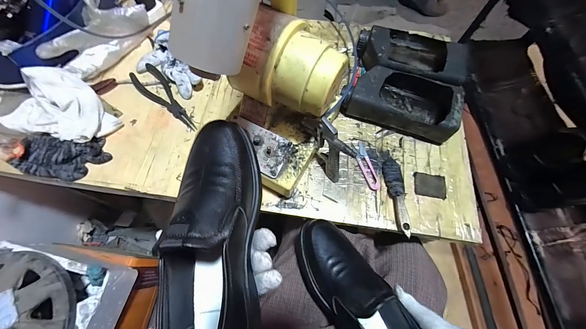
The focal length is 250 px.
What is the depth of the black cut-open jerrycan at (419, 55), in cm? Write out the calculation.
Edges: (356, 45), (468, 65)
Physical size parallel to the image plane: about 25.0 cm
Size in the image = sqrt((468 - 356)^2 + (65 - 45)^2) = 114 px
Distance = focal length * physical size / size in the image = 250 * 25.0 / 114 = 54.8 cm
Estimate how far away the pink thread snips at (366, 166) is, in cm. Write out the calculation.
Edges: (358, 141), (379, 189)
Physical size parallel to the image plane: about 10.0 cm
Size in the image = sqrt((379 - 358)^2 + (189 - 141)^2) = 52 px
Distance = focal length * physical size / size in the image = 250 * 10.0 / 52 = 48.1 cm
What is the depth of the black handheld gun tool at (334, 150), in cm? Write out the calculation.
Edges: (305, 117), (336, 182)
Physical size parallel to the image plane: about 12.6 cm
Size in the image = sqrt((336 - 305)^2 + (182 - 117)^2) = 72 px
Distance = focal length * physical size / size in the image = 250 * 12.6 / 72 = 43.8 cm
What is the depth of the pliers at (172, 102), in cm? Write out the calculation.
Edges: (129, 73), (196, 129)
Physical size parallel to the image plane: about 18.1 cm
Size in the image = sqrt((196 - 129)^2 + (129 - 73)^2) = 87 px
Distance = focal length * physical size / size in the image = 250 * 18.1 / 87 = 52.0 cm
